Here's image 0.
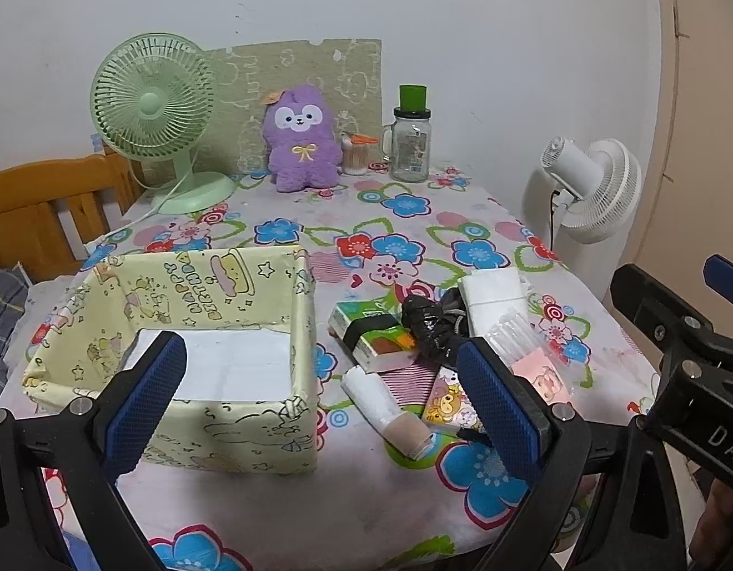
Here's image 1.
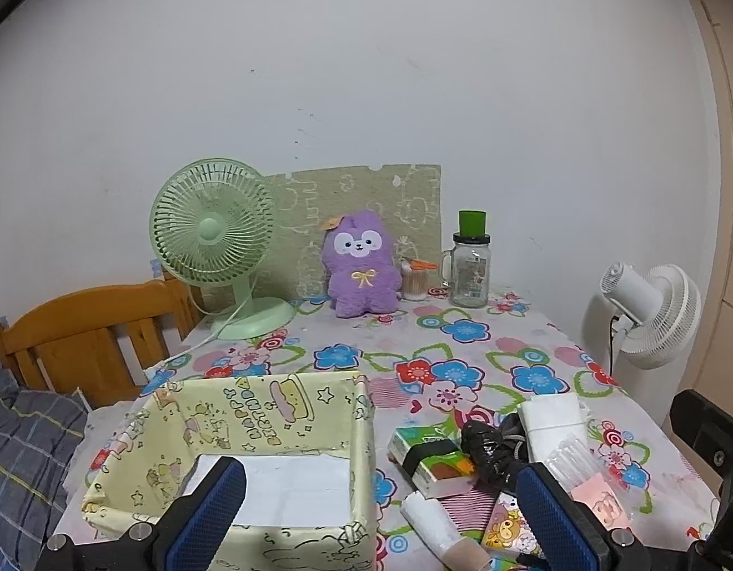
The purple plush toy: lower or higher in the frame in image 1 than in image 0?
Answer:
Lower.
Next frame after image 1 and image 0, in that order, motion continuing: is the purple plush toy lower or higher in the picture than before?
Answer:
Higher.
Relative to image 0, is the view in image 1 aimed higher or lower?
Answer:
Higher.
